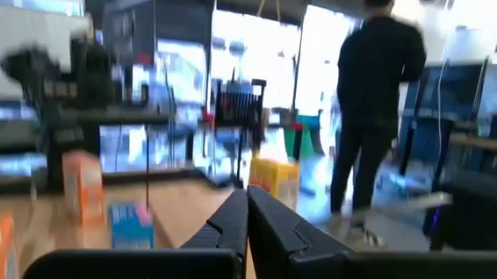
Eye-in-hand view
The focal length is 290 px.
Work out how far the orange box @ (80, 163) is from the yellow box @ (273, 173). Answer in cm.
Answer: Approx. 34.1 cm
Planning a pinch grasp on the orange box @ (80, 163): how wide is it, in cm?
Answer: Approx. 7.5 cm
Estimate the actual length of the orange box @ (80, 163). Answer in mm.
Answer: Approx. 139 mm
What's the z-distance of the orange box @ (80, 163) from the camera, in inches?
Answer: Approx. 20.0 in
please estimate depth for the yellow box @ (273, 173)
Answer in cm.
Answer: Approx. 41.6 cm
